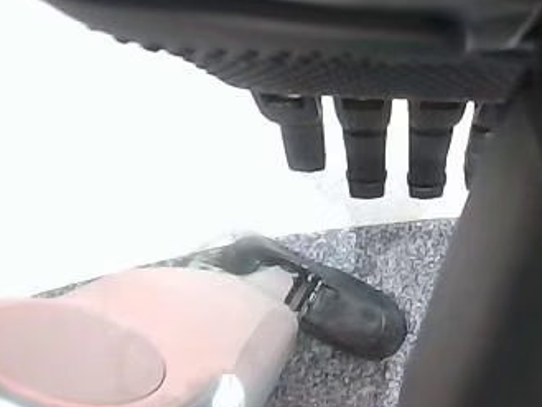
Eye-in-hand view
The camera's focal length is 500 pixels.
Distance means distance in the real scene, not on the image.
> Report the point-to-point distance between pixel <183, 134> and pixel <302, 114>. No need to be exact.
That's roughly 14in.
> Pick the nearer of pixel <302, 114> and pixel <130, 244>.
I'd say pixel <302, 114>.
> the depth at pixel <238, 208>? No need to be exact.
Maybe 20in.
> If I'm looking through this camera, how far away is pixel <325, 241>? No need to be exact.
Pixel <325, 241> sits about 20in away.
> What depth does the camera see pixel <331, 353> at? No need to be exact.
Pixel <331, 353> sits about 19in away.
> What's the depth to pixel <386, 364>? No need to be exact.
Around 19in.
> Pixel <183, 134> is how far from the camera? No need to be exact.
Pixel <183, 134> sits about 21in away.
